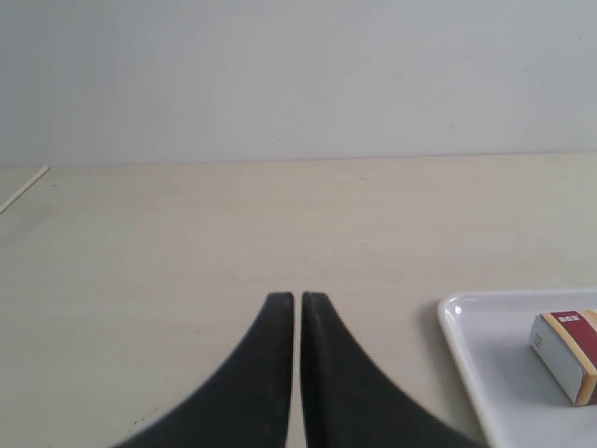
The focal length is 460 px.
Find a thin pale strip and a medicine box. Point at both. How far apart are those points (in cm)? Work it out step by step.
Thin pale strip: at (23, 189), depth ≈ 64.0 cm
Medicine box: at (567, 354), depth ≈ 30.9 cm
Difference across the image ≈ 57.0 cm
Depth difference = 64.0 − 30.9 = 33.1 cm
Total distance = √(difference across the image² + depth difference²) = √(57.0² + 33.1²) = 65.9 cm
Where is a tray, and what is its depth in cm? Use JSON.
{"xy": [476, 359], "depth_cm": 35.2}
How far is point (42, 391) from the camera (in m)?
0.343
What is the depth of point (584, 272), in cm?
44.0
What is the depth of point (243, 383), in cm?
7.5
